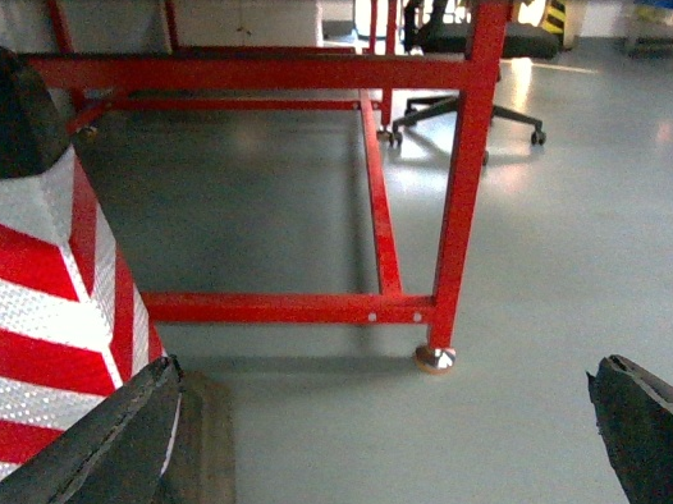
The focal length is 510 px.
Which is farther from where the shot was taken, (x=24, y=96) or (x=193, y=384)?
(x=193, y=384)

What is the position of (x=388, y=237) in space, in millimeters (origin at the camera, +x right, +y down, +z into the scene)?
(113, -32, 1118)

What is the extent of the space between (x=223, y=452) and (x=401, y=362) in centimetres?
38.0

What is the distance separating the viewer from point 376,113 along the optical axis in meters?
2.144

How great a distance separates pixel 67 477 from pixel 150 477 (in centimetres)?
2.3

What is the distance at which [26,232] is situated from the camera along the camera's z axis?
498 mm

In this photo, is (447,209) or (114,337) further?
(447,209)

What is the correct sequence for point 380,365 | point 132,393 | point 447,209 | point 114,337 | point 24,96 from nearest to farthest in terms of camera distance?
1. point 132,393
2. point 24,96
3. point 114,337
4. point 447,209
5. point 380,365

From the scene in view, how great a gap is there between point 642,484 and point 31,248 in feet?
1.808

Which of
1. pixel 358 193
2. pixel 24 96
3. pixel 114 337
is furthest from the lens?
pixel 358 193

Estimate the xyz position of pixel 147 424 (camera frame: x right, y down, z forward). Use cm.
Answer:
(-3.1, 2.9, 8.5)

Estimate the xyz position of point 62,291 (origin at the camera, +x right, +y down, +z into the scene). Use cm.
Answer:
(-28.5, 4.1, 53.0)

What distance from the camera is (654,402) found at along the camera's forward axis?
8.4 centimetres

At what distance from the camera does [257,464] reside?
794mm

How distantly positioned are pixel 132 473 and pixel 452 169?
29.52 inches

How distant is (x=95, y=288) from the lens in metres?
0.561

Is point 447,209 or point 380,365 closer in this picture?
point 447,209

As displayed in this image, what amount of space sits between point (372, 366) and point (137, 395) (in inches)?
36.62

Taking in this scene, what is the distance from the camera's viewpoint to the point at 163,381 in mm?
91

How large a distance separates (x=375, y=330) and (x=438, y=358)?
0.161 m

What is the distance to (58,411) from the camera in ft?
1.912

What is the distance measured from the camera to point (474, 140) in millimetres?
732

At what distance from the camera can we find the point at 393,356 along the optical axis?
101.2 cm
